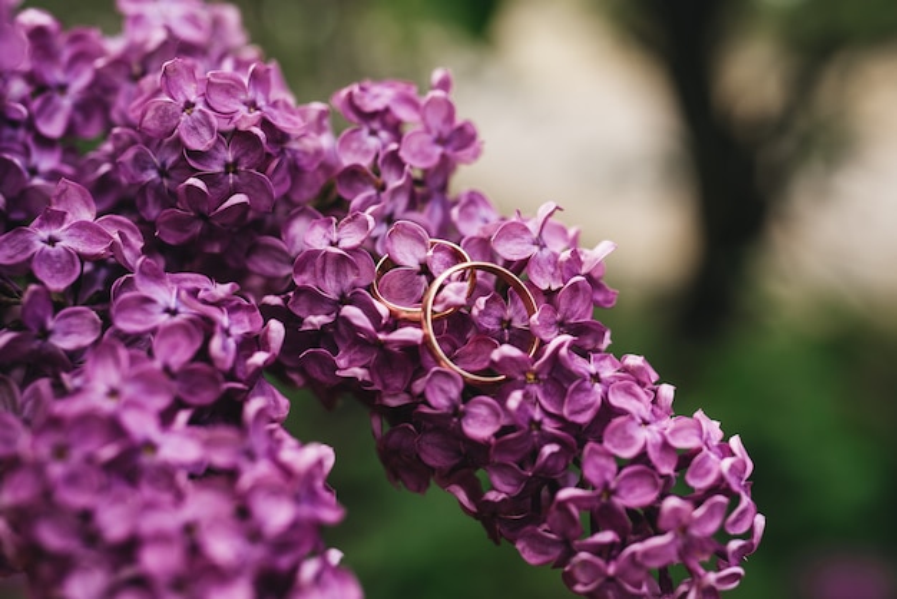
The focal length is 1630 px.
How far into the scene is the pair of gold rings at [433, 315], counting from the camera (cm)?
Roughly 28.4 cm.

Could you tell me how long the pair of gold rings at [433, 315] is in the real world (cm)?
About 3.0 cm, I think.

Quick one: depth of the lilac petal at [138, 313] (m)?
Roughly 0.265 m.

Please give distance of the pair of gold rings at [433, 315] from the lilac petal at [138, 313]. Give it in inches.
Somewhere around 2.0 in.

